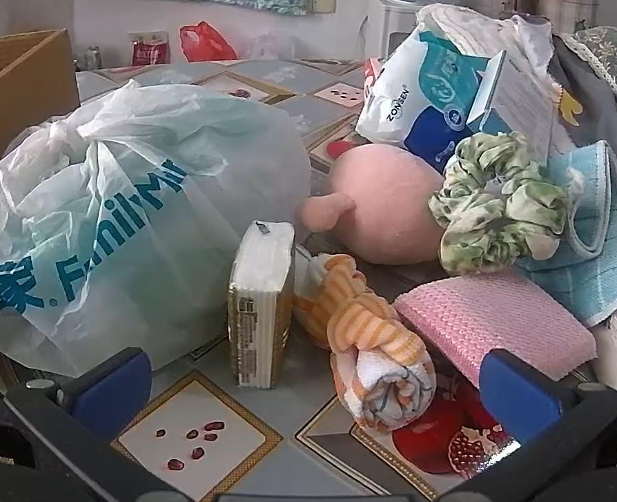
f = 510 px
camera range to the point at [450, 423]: 25.8 cm
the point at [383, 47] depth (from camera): 166.2 cm
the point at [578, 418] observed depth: 7.7 cm
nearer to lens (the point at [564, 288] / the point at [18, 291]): the point at [18, 291]
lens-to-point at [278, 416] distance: 26.5 cm
